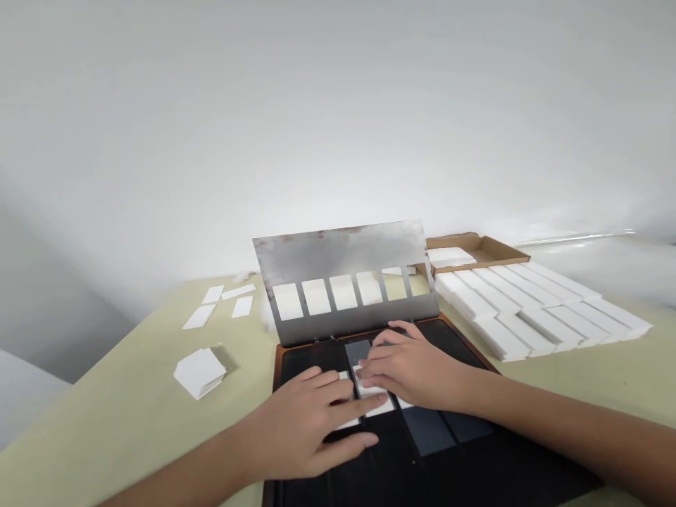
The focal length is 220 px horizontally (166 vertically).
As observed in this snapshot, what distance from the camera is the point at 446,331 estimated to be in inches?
14.67

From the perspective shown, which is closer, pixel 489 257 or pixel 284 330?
pixel 284 330

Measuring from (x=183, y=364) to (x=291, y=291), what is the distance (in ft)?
0.772

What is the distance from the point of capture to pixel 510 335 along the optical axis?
13.16 inches

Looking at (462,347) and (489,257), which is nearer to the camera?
(462,347)

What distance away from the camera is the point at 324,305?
1.240ft

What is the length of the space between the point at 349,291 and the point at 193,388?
0.964 ft

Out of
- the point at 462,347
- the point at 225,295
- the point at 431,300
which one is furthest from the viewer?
the point at 225,295

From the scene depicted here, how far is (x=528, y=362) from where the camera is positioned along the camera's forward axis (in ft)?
1.007

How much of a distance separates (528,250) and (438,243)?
0.319 m

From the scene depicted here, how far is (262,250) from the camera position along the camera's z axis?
36.2 cm

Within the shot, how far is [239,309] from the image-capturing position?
20.28 inches

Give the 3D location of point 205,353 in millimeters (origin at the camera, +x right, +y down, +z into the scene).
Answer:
(-220, 224, 398)

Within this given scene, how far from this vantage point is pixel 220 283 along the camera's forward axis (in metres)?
0.630

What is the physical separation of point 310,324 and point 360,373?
121 mm

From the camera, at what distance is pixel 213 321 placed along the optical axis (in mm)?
492

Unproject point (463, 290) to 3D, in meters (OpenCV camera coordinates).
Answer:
(0.253, 0.099, 0.426)

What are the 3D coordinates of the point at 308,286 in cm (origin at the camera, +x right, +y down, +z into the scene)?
(-4.8, 7.3, 37.5)

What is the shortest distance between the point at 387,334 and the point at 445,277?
245 mm

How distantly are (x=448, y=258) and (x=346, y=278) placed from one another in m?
0.351

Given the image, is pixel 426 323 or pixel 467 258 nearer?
pixel 426 323

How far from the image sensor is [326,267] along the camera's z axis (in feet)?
1.229

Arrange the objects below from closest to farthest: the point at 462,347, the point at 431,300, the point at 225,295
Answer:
1. the point at 462,347
2. the point at 431,300
3. the point at 225,295
